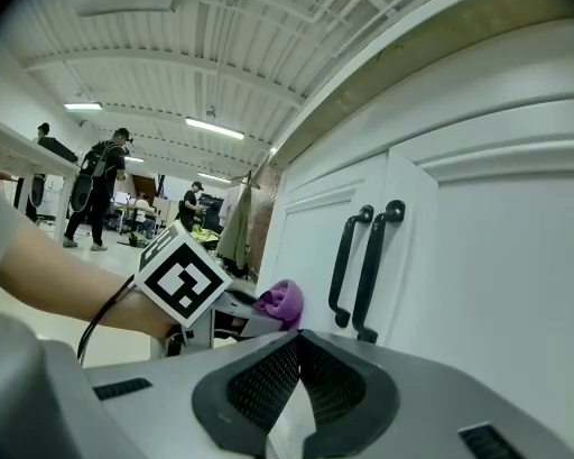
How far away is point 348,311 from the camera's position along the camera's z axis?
143 millimetres

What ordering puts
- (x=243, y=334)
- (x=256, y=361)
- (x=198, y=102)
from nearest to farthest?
(x=256, y=361), (x=243, y=334), (x=198, y=102)

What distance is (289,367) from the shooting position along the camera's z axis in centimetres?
8.1

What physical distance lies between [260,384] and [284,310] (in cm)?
15.9

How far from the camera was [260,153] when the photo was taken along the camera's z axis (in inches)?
159.98

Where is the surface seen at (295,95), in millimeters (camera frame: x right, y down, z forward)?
(96, -2071, 2307)

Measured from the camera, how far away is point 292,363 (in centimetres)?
8.4

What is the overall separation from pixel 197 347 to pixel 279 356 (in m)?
0.127

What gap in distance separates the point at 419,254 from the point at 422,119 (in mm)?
121

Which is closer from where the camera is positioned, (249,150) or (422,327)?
(422,327)

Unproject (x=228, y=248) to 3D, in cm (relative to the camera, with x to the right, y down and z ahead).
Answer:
(-72.1, 22.4, 201.8)

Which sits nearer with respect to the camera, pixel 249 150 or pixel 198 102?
pixel 198 102

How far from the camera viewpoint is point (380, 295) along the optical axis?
0.380 feet

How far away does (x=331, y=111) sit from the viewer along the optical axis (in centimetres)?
23.2

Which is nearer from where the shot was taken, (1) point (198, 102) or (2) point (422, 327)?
(2) point (422, 327)

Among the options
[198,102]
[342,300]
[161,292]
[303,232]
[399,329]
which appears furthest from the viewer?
[198,102]

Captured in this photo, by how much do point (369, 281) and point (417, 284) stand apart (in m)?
0.035

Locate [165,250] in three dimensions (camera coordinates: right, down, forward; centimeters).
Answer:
(-10.3, 1.6, 12.8)

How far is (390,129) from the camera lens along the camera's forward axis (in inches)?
5.80

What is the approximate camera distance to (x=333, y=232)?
0.207 metres

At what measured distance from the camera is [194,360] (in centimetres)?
6.0

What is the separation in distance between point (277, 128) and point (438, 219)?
3772 mm

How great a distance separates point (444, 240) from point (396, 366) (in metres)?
0.085
